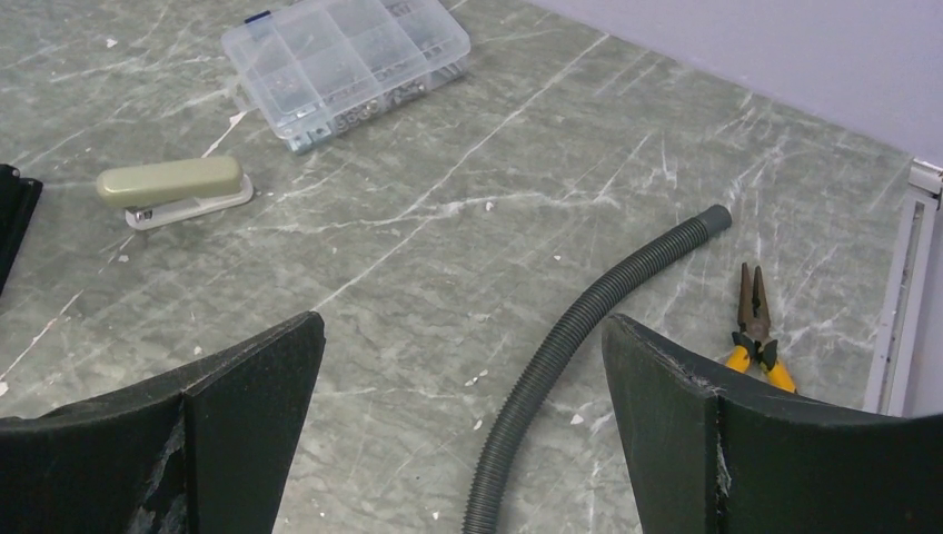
the stapler seen at [171, 191] L-R distance from jaws	left by 24 centimetres
gripper advance needed to reach the stapler seen at [171, 191]	21 centimetres
